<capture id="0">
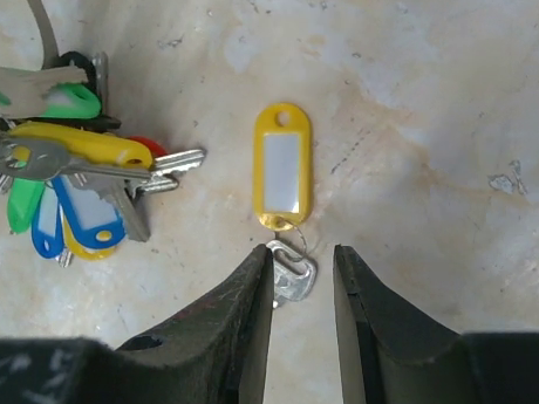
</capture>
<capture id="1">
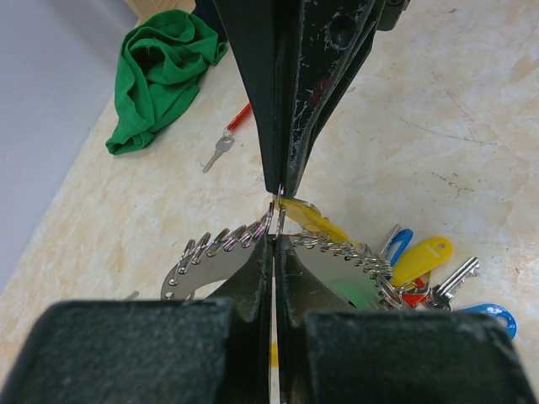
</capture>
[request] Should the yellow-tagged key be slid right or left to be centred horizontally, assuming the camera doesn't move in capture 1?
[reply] Left
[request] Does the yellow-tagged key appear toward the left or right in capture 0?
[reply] Left
